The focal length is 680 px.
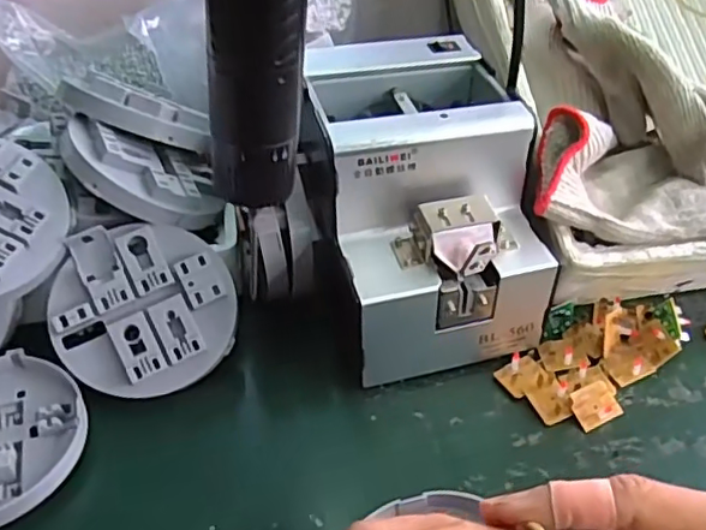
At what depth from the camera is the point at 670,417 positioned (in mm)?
397

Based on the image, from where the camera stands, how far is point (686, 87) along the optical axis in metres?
0.45

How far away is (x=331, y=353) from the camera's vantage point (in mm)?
438

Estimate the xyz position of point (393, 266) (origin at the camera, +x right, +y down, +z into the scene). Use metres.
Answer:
(0.024, 0.001, 0.392)

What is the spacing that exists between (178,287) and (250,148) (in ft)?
0.57

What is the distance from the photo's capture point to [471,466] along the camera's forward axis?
381 millimetres

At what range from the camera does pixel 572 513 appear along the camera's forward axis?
0.729ft

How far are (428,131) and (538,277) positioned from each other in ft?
0.36

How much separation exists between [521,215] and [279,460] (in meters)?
0.21

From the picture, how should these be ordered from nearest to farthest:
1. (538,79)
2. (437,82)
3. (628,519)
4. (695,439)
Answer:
(628,519), (695,439), (437,82), (538,79)

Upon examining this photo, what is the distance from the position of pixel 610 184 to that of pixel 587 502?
0.30 meters

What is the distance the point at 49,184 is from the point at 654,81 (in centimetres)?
39.7

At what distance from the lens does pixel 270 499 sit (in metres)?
0.37

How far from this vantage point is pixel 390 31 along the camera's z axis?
24.73 inches

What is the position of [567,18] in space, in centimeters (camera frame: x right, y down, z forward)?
(15.1, -17.4, 46.8)

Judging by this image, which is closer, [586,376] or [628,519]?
[628,519]

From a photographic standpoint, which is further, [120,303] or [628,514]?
[120,303]

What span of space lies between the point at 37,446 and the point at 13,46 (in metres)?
0.31

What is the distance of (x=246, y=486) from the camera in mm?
378

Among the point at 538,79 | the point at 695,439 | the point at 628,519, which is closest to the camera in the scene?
the point at 628,519

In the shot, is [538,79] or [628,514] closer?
[628,514]

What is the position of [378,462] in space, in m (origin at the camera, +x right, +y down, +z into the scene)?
(0.015, 0.112, 0.386)

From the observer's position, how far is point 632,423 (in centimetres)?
39.7
